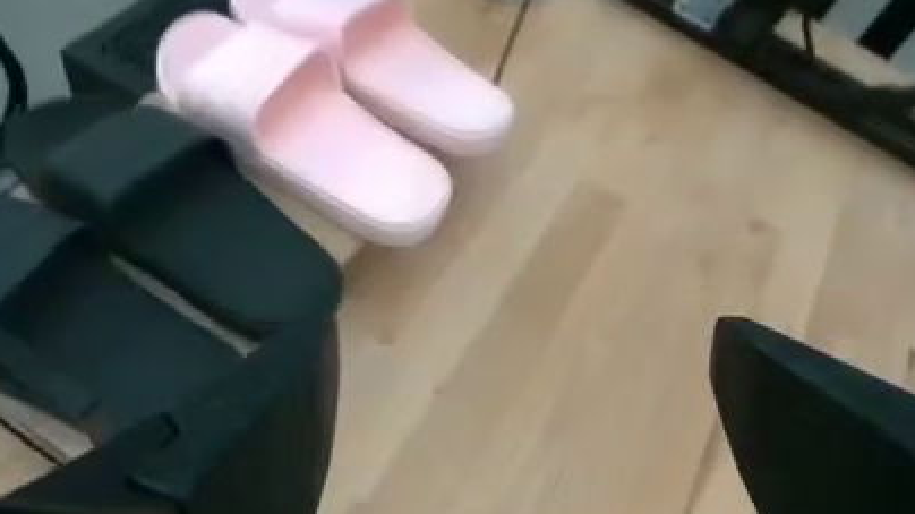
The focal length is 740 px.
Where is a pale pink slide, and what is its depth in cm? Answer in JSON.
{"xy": [250, 82], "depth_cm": 48.7}
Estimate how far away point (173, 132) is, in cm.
46.0
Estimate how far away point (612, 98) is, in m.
0.763
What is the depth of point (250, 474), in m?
0.071
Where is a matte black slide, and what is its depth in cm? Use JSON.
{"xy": [118, 166], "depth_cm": 43.0}
